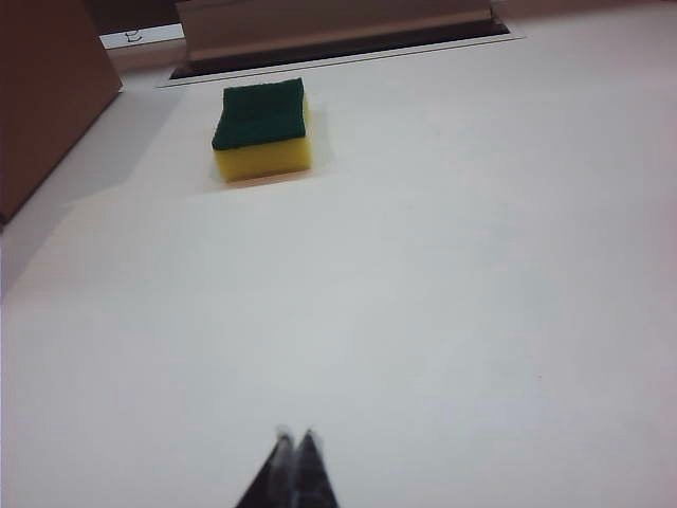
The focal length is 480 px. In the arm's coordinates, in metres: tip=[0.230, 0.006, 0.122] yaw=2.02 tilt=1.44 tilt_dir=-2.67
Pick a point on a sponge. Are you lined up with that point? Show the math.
Sponge: at (262, 129)
Where the gripper would land, going straight down: below the image
Gap right in the image: about -0.067 m
Gap up in the image: about 0.287 m
Image right, in the arm's axes = (cos(yaw), sin(yaw)) = (cos(2.02), sin(2.02)) = (-0.434, 0.901)
Image up, in the arm's axes = (-sin(yaw), cos(yaw)) = (-0.901, -0.434)
Move = gap right * image right + gap up * image up = -0.067 * (-0.434, 0.901) + 0.287 * (-0.901, -0.434) = (-0.230, -0.185) m
New position = tip + move = (0.230, 0.006) + (-0.230, -0.185) = (0.000, -0.179) m
Distance to move = sqrt((-0.230)^2 + (-0.185)^2) = 0.295 m
Lined up (within 0.02 m)? 0.295 >= 0.02, so no
